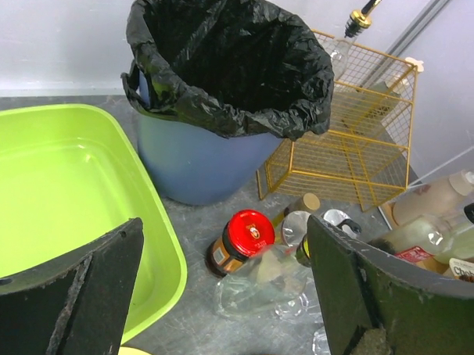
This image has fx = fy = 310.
If the hand keeps moving straight where it points, how far until the fingertips are level with the bottle at pixel (428,236)?
[A] 0.079 m
[B] 0.318 m
[C] 0.159 m
[D] 0.039 m

C

My fingers vs the red-lidded jar: how far apart, left to right?
[A] 0.030 m right
[B] 0.030 m left

A

How much left-right adjustment before the fingers are lined up with the green tub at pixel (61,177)?
[A] 0.267 m left
[B] 0.267 m right

A

Is the green tub beyond where the jaws end up after a 0.2 m advance along their pointing direction?
[A] No
[B] Yes

B

Determine the axial distance between the fingertips and the red-lidded jar.
[A] 0.134 m
[B] 0.094 m

A

How far across, left or right, is the bottle at pixel (428,236) from the jaws?
[A] 0.309 m left
[B] 0.309 m right

B

